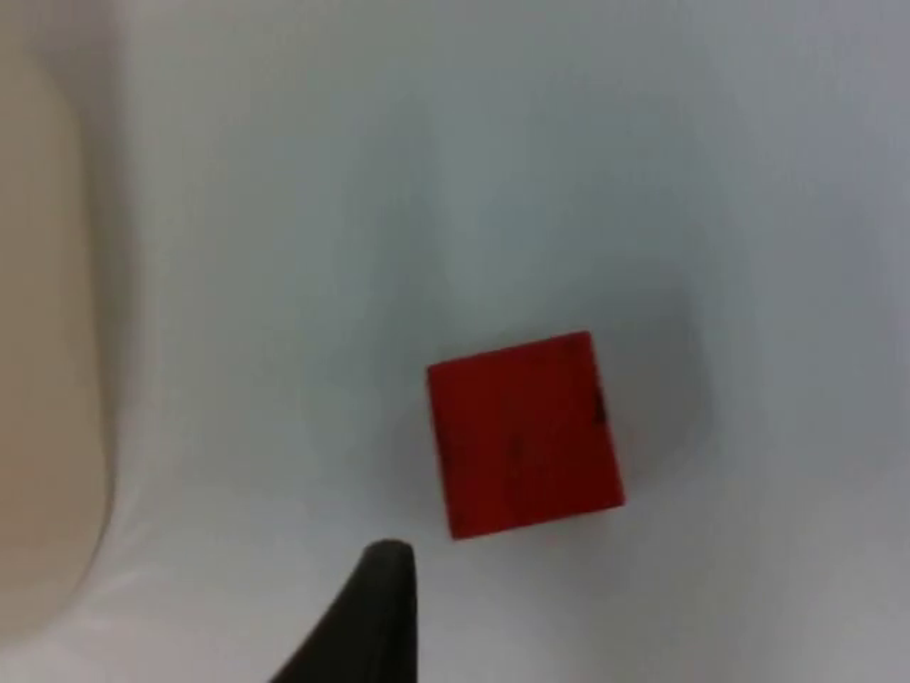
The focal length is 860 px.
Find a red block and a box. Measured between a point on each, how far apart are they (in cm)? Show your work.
Red block: pixel (525, 434), depth ≈ 23.4 cm
Box: pixel (50, 357), depth ≈ 27.4 cm
Gap in the image plane ≈ 14.7 cm
Depth gap = 27.4 - 23.4 = 4.0 cm
Distance = sqrt(gap in the image plane^2 + depth gap^2) = sqrt(14.7^2 + 4.0^2) = 15.2 cm
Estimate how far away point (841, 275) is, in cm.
28.6
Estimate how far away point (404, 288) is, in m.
0.302
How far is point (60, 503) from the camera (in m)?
0.264
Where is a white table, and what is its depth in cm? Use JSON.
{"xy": [428, 171], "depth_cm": 31.0}
